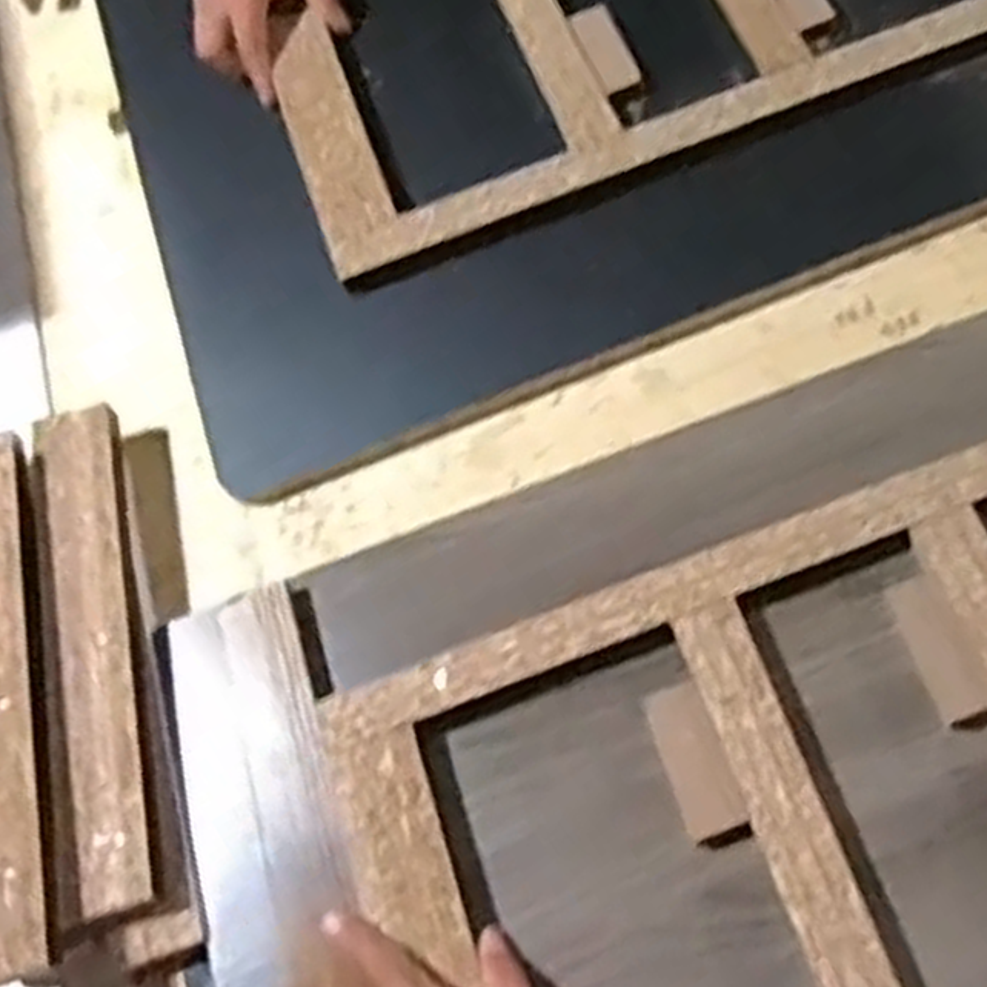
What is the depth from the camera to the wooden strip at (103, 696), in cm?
72.2
